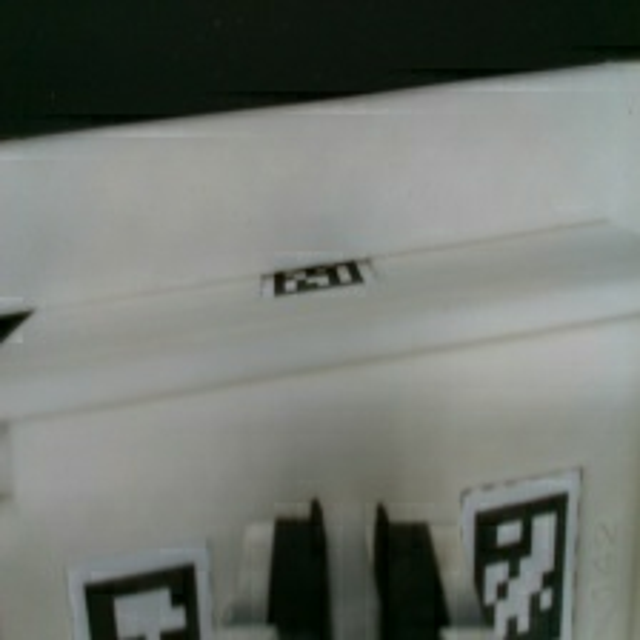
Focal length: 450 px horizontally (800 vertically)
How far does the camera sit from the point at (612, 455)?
9.6 cm from the camera.
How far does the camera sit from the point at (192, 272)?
10.0 cm from the camera.
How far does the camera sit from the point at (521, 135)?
10.6 cm from the camera.
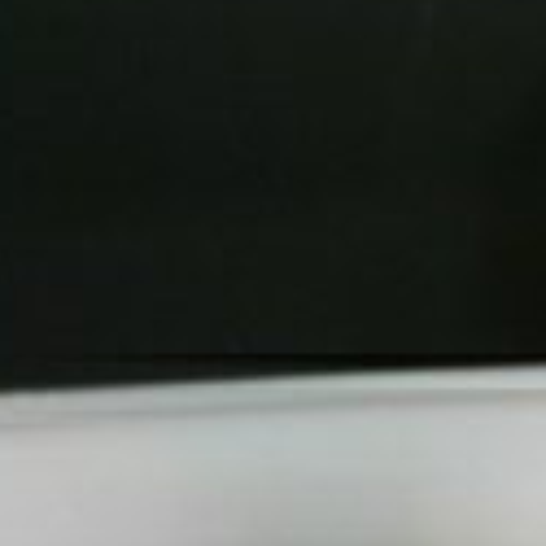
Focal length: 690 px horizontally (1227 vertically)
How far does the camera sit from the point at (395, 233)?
14.2 cm from the camera.
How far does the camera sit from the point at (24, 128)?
14.1 cm from the camera.
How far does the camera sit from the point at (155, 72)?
13.9 cm from the camera.
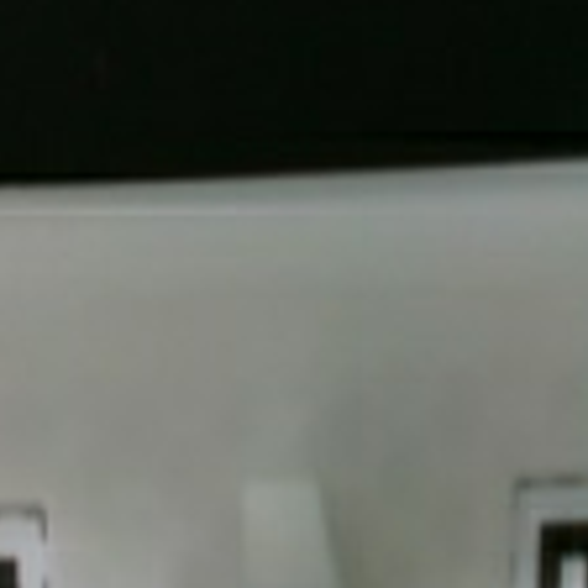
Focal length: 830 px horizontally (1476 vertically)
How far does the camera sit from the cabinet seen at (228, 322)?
8.6 cm from the camera.
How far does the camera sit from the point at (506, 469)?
8.9 cm from the camera.
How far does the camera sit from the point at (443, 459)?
8.8 cm from the camera.
